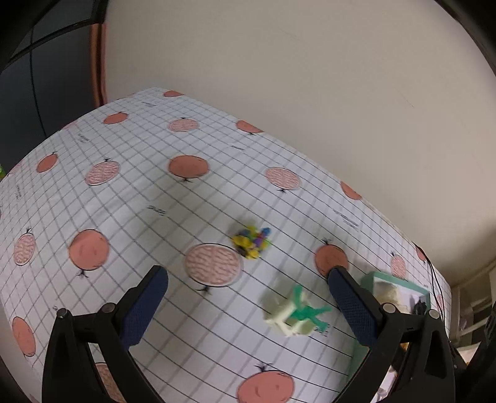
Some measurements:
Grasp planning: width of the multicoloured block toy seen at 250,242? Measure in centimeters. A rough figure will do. 5 centimeters.
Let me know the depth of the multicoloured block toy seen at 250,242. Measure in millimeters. 222 millimeters.
